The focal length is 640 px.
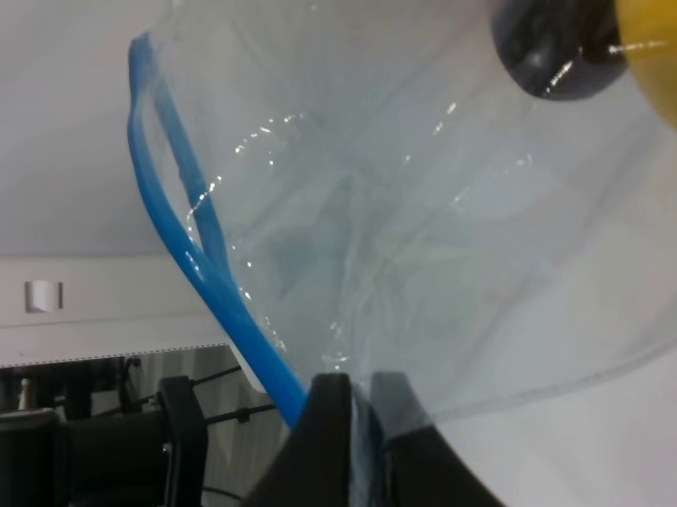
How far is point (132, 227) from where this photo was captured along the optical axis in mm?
1072

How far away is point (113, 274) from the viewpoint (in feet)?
5.28

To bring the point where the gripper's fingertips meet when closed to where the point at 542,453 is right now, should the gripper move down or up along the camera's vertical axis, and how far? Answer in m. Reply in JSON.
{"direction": "down", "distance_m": 0.037}

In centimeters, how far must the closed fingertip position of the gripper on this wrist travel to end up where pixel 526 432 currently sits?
12.9

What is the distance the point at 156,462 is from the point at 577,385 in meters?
0.50

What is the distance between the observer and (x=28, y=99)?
834 mm

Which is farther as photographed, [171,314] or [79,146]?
[171,314]

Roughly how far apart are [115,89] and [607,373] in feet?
2.61

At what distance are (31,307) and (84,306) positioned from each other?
0.393ft

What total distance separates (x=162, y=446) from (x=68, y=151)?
1.622 feet

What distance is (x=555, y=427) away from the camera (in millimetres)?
217

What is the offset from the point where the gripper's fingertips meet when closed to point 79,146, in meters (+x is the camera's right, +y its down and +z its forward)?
(-0.369, -0.189, 0.795)

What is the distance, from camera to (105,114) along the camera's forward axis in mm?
882

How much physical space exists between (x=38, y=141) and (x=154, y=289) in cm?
82.5

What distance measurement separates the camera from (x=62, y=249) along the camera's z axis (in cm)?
108.0

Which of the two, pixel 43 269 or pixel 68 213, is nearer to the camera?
pixel 68 213

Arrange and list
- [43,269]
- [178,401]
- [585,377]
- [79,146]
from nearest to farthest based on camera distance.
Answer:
1. [585,377]
2. [178,401]
3. [79,146]
4. [43,269]

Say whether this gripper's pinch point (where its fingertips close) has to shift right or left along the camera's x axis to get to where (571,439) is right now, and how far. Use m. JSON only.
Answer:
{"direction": "right", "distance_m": 0.072}

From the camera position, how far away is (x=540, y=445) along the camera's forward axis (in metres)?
0.22

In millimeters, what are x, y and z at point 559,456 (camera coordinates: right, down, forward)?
(75, 67, 217)

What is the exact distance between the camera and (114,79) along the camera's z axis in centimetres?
84.3

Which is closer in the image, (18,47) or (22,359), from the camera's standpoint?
(18,47)

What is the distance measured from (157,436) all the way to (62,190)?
50.1 centimetres

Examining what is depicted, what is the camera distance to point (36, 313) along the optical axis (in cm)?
158.8

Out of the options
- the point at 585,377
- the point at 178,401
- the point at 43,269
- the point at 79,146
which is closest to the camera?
the point at 585,377

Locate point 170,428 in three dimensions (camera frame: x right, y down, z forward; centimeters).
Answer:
(-15.9, 16.4, 61.6)

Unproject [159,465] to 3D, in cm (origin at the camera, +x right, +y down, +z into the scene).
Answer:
(-17.1, 20.1, 62.0)
